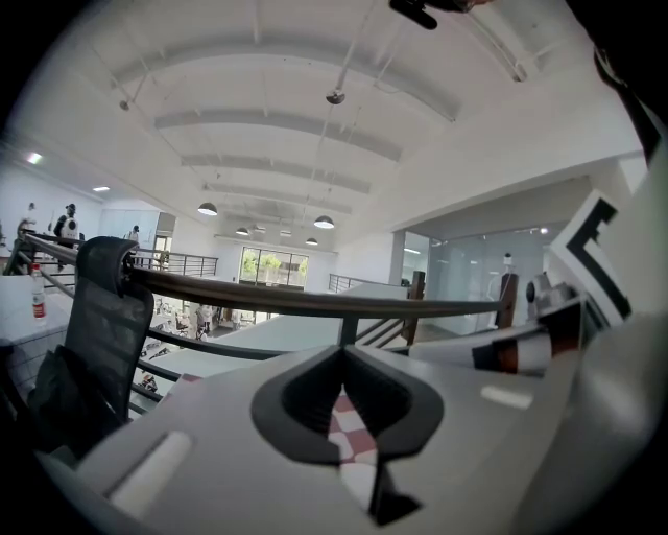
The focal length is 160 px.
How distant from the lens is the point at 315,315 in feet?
1.66

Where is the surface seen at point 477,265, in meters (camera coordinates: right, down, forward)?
(3.249, -0.048, 2.938)

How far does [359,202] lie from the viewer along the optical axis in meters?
4.60

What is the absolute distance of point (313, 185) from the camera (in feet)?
13.04

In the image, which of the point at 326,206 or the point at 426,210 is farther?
the point at 326,206

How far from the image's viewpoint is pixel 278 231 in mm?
5465

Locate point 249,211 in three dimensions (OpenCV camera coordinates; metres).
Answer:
(-3.045, -1.972, 4.912)

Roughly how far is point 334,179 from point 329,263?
9.313ft

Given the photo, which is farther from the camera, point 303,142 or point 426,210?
point 303,142

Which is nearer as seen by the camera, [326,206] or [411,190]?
[411,190]

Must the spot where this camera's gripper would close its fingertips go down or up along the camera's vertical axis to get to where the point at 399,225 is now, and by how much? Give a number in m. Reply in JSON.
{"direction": "up", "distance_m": 0.913}

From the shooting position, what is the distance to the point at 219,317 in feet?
16.24

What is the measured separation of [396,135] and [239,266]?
18.739 feet

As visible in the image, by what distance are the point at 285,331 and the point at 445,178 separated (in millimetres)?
2942

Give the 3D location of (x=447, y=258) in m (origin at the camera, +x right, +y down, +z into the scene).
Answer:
(2.989, -0.255, 3.771)

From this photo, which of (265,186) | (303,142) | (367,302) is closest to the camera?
(367,302)

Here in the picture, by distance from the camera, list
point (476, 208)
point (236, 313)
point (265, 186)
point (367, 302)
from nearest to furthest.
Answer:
point (367, 302) → point (476, 208) → point (265, 186) → point (236, 313)

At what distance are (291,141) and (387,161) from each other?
2.08 metres

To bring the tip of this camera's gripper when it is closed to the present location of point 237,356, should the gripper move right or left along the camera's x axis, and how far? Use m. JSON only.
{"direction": "left", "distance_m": 0.343}

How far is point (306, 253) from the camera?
5.43m

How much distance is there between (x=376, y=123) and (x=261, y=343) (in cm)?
378.7

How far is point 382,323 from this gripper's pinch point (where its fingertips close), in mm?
2380

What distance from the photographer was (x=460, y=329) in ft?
9.82

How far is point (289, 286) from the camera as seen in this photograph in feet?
17.31

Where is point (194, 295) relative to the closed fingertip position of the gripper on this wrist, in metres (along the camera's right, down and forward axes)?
(-0.451, 0.031, 0.277)

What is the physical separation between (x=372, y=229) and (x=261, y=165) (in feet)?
10.74

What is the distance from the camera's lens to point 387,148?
2690 mm
